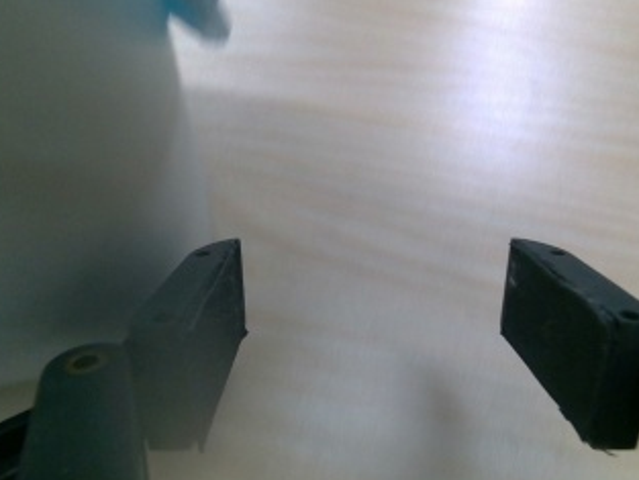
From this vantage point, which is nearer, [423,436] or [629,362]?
[629,362]

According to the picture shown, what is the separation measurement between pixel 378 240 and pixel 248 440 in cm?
7.7

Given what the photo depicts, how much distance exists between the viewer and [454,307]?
0.14 m

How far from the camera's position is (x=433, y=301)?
145mm

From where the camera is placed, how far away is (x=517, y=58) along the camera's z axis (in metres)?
0.22

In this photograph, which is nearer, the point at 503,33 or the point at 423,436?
the point at 423,436

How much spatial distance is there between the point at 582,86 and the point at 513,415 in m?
0.17

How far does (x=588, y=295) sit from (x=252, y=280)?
0.10 m

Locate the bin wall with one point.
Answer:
(35,170)

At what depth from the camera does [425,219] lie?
164mm

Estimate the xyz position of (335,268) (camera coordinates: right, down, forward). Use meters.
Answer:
(0.006, 0.010, 0.151)

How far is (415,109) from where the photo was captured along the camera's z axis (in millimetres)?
198

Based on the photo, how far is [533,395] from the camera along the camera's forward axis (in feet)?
0.42

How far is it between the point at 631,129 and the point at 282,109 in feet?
0.52

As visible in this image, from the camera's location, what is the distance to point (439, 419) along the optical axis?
0.12 meters

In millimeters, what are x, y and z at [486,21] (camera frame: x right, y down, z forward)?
(93, -122, 242)

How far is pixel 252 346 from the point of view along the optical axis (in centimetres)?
13.5

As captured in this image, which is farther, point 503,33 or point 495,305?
point 503,33
